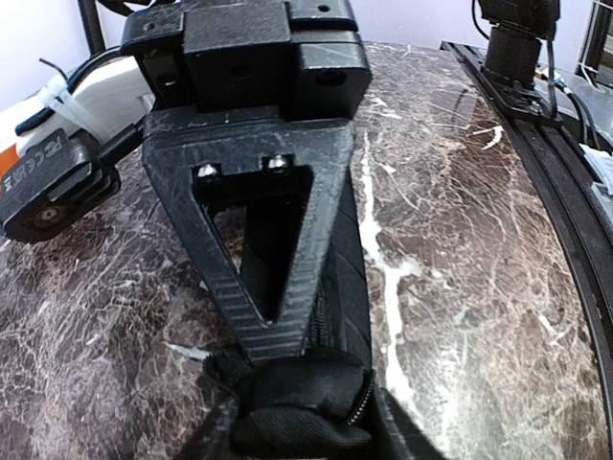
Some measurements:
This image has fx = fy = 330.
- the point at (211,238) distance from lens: 9.4 centimetres
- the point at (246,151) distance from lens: 9.4 centimetres
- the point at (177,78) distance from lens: 8.4 centimetres
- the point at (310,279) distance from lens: 9.6 centimetres
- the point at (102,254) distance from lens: 14.9 centimetres
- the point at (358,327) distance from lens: 10.6 centimetres
